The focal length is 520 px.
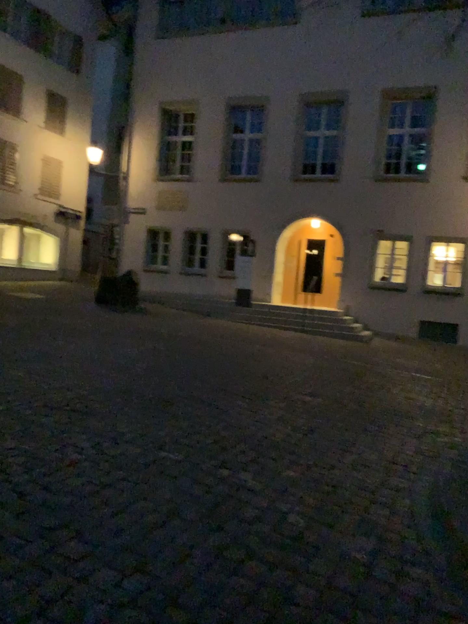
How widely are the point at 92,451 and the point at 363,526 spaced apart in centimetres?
181

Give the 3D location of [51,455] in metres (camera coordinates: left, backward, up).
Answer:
(1.18, -3.35, -0.97)

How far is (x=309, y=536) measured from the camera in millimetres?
2672

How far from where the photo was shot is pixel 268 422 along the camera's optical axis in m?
4.76

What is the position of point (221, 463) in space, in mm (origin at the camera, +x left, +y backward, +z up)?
(78, -3602, -1099)

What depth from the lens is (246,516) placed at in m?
2.82

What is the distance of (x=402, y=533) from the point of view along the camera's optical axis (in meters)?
2.78

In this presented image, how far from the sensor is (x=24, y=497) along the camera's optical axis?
9.02 feet

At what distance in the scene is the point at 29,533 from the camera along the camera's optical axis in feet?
7.87

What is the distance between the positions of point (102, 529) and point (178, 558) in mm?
432

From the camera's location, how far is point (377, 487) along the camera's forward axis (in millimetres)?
3447

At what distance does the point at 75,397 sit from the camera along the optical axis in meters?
4.74

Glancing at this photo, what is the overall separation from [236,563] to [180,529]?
1.23 ft

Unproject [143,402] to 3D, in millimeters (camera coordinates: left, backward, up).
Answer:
(841, -4879, -914)

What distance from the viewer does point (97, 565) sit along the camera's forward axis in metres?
2.20
